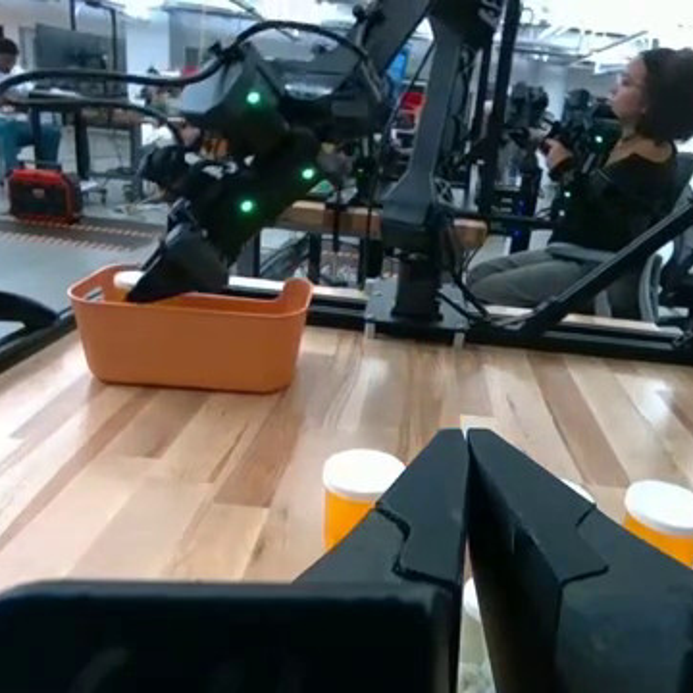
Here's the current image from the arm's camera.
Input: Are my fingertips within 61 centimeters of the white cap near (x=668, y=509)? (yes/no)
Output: Yes.
